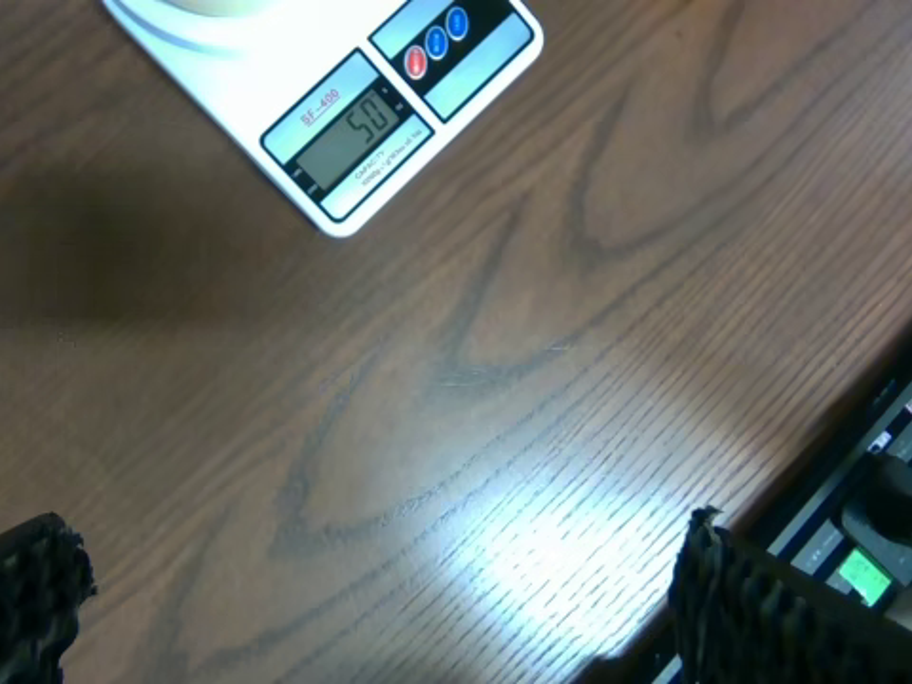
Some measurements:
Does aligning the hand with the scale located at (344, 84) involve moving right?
no

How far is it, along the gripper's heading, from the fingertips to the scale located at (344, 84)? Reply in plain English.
The scale located at (344, 84) lies ahead of the gripper tips, along the gripper axis, by 25 centimetres.

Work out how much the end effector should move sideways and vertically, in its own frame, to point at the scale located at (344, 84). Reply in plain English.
The alignment correction needed for the scale located at (344, 84) in the gripper frame is 2 centimetres to the left and 5 centimetres up.

